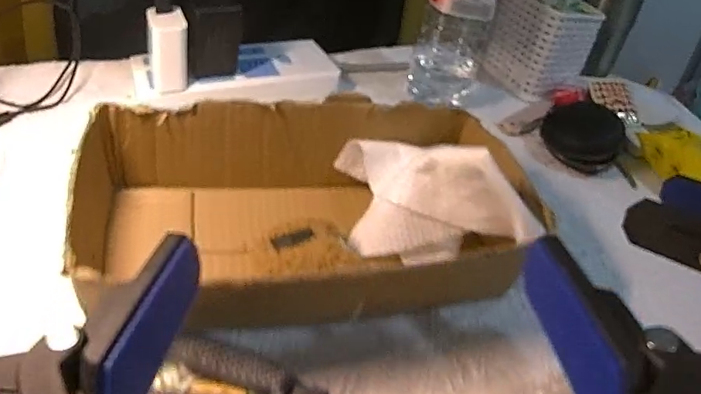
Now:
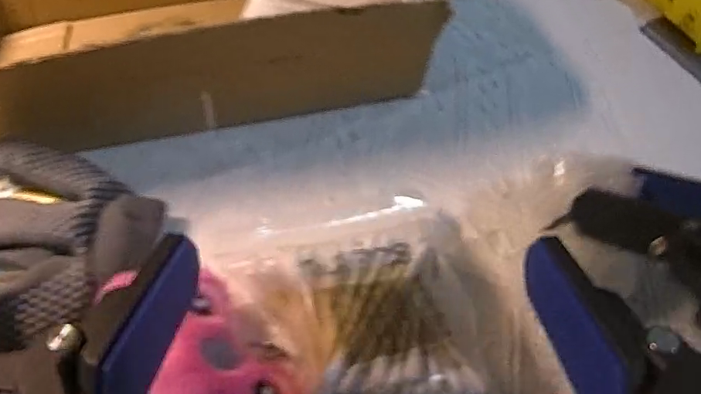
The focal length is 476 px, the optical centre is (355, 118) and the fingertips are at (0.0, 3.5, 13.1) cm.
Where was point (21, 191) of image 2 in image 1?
[204, 382]
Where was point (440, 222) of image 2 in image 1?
out of view
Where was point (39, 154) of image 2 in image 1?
[221, 354]
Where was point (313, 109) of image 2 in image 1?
[429, 306]
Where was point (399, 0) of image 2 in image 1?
[515, 232]
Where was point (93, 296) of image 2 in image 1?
out of view
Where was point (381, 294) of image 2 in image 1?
out of view
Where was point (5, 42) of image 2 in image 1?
[124, 198]
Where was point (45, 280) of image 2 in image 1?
out of view
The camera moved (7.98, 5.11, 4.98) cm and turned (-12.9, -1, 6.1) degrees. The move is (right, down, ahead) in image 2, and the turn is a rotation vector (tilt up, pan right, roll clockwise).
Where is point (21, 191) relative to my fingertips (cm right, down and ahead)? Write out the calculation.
Match in image 1: (204, 382)
Lens distortion: too large to triangulate
Depth by eye ≈ 15.4 cm
Right of the camera ≈ -13.4 cm
Down from the camera ≈ 2.9 cm
Offset = (right, down, depth) - fingertips = (-13.4, 2.9, 15.4) - (0.0, 3.5, 13.1) = (-13.4, -0.6, 2.3) cm
Is that point where the fingertips would close? no
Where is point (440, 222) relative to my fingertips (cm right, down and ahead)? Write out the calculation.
Match in image 1: out of view, so can't triangulate
Depth by eye ≈ 19.9 cm
Right of the camera ≈ 3.7 cm
Down from the camera ≈ 4.5 cm
Offset = (right, down, depth) - fingertips = (3.7, 4.5, 19.9) - (0.0, 3.5, 13.1) = (3.7, 1.0, 6.8) cm
Is that point where the fingertips would close? no
